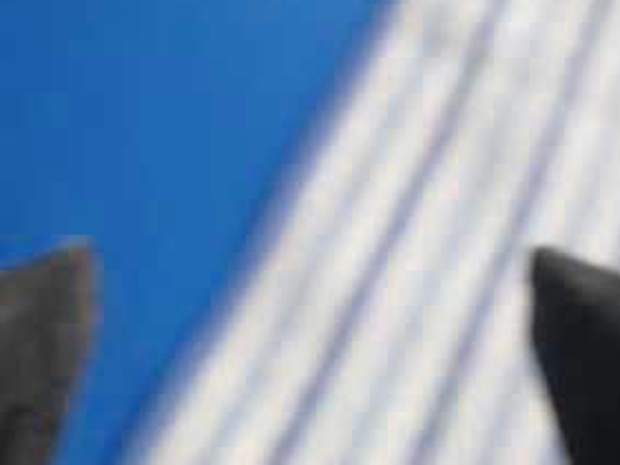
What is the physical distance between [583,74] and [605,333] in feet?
0.811

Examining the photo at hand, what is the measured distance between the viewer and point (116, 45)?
0.373m

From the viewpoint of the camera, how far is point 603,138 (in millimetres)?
358

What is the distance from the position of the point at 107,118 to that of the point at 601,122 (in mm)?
126

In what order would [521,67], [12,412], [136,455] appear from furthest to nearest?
[521,67] → [136,455] → [12,412]

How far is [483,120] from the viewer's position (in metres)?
0.360

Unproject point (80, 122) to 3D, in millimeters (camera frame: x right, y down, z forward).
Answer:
(-58, -28, 358)

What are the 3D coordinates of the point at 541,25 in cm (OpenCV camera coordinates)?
(6.2, -5.6, 38.1)

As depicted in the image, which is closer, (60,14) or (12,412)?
(12,412)

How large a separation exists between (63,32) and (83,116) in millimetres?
30

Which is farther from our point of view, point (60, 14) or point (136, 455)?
point (60, 14)

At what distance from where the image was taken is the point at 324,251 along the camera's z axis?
1.103 ft

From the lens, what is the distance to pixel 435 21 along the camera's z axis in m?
0.380

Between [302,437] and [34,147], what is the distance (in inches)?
4.11

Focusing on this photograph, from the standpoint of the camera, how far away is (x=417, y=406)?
314 mm

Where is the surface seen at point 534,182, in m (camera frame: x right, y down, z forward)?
(0.055, -0.012, 0.348)

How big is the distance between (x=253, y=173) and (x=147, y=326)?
5.0 centimetres

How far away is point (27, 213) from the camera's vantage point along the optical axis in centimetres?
34.2

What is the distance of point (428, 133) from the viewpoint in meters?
0.356

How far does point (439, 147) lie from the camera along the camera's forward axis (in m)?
0.354

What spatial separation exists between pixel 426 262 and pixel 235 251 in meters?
0.045

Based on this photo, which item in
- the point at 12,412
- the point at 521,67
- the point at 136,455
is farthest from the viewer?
the point at 521,67
